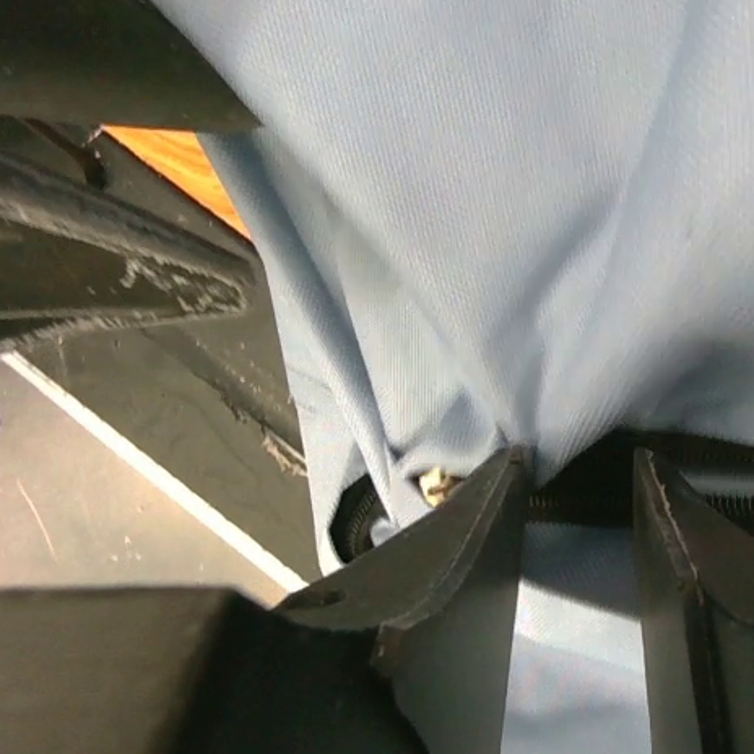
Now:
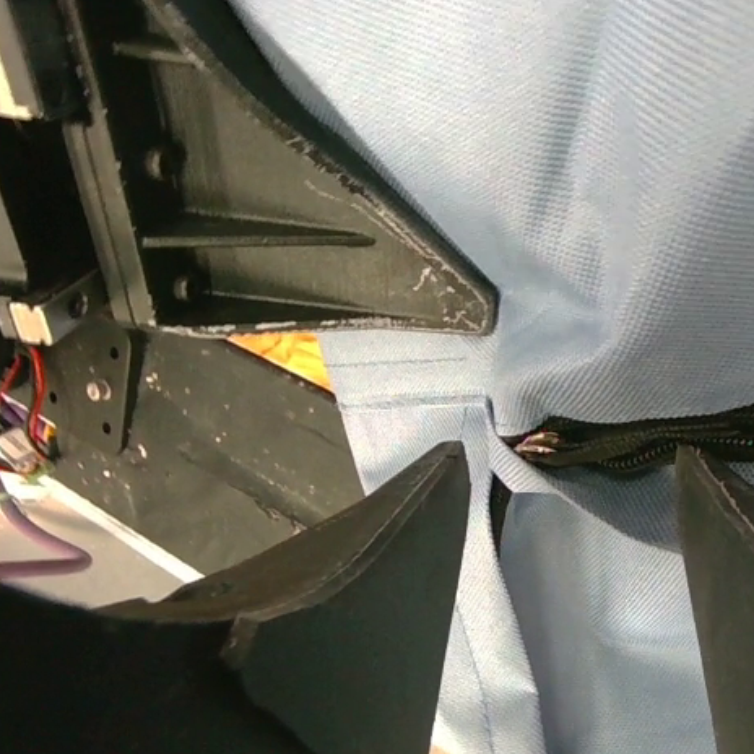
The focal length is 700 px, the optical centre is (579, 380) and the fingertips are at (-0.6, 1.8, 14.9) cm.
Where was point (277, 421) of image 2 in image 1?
[260, 317]
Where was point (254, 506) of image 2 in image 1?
[219, 400]
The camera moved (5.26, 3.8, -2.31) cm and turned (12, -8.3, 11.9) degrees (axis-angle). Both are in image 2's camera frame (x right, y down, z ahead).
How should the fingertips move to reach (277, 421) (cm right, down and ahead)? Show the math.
Match in image 1: (260, 317)
Lens distortion: small
Without the rotation = (260, 317) rotated by (-12, 8.3, -11.9) degrees = (381, 517)
Shift in x = 381 − 277 = 104 px
Pixels from centre = 381 − 579 = -198 px
Depth = (focal length × move right − pixels from centre × move ahead) / shift = (700 × 5.26 − (-198) × (-2.31)) / 104 = (3682 − 457.38) / 104 = 3224.62 / 104 = 31.0 cm
Right of the camera = (x − centre x) × depth / focal length = (277 − 579) × 31.0 / 700 = -13.4 cm
Down from the camera = (y − centre y) × depth / focal length = (421 − 380) × 31.0 / 700 = 1.8 cm
From the fingertips = (right, down, depth) − fingertips = (-13.4, 1.8, 31.0) − (-0.6, 1.8, 14.9) = (-12.8, 0.0, 16.1) cm
Would closing now pinch that exact spot? no
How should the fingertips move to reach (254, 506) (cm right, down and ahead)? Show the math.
Match in image 1: (219, 400)
Lens distortion: small
Without the rotation = (219, 400) rotated by (-12, 8.3, -11.9) degrees = (354, 606)
Shift in x = 354 − 254 = 100 px
Pixels from centre = 354 − 579 = -225 px
Depth = (focal length × move right − pixels from centre × move ahead) / shift = (700 × 5.26 − (-225) × (-2.31)) / 100 = (3682 − 519.75) / 100 = 3162.25 / 100 = 31.6 cm
Right of the camera = (x − centre x) × depth / focal length = (254 − 579) × 31.6 / 700 = -14.7 cm
Down from the camera = (y − centre y) × depth / focal length = (506 − 380) × 31.6 / 700 = 5.7 cm
From the fingertips = (right, down, depth) − fingertips = (-14.7, 5.7, 31.6) − (-0.6, 1.8, 14.9) = (-14.1, 3.9, 16.7) cm
Would closing now pinch that exact spot? no
